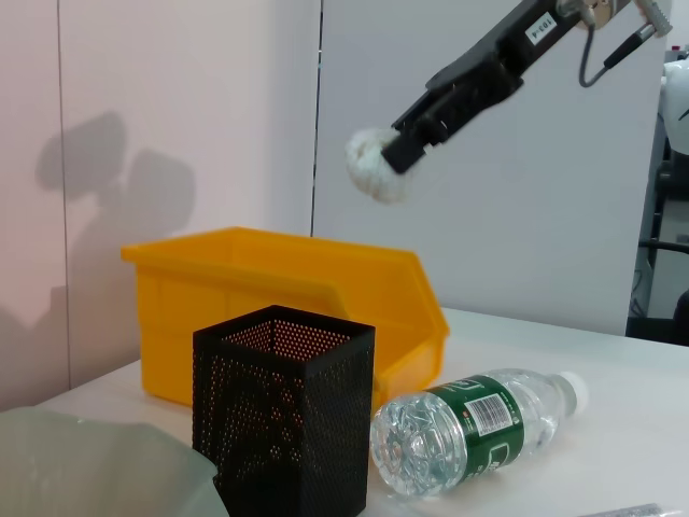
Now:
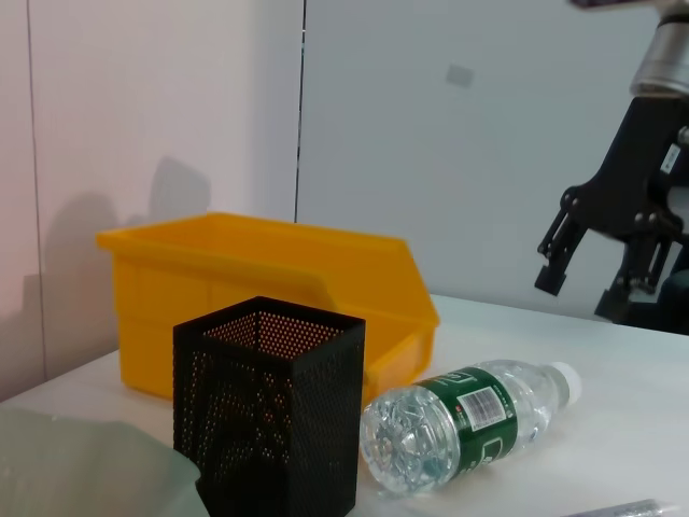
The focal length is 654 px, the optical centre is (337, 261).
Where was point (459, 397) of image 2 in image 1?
[466, 404]
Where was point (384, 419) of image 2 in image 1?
[394, 424]
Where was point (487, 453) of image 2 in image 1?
[494, 458]
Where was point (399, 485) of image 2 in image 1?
[408, 488]
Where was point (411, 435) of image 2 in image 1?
[420, 439]
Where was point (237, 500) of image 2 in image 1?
[252, 498]
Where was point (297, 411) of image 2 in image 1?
[309, 413]
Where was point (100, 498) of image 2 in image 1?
[124, 495]
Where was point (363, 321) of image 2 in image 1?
[373, 328]
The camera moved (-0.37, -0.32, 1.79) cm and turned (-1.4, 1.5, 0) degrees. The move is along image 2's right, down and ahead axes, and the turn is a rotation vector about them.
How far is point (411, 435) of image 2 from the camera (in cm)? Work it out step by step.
Match in image 1: (420, 439)
Lens distortion: small
Without the rotation = (420, 439) rotated by (1.4, -1.5, 0) degrees = (402, 421)
Disparity in y = 421 - 435 = -14 px
Pixels from centre = 421 - 261 = 160 px
Depth = (focal length * move down - pixels from centre * move ahead) / disparity = (654 * (-0.32) - 160 * 1.79) / (-14) = (-209.28 - 286.4) / (-14) = -495.68 / (-14) = 35.4 cm
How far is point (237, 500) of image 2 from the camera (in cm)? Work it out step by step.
Match in image 1: (252, 498)
Lens distortion: small
Without the rotation = (252, 498) rotated by (1.4, -1.5, 0) degrees = (235, 481)
Disparity in y = 481 - 500 = -19 px
Pixels from centre = 481 - 261 = 220 px
Depth = (focal length * move down - pixels from centre * move ahead) / disparity = (654 * (-0.32) - 220 * 1.79) / (-19) = (-209.28 - 393.8) / (-19) = -603.08 / (-19) = 31.7 cm
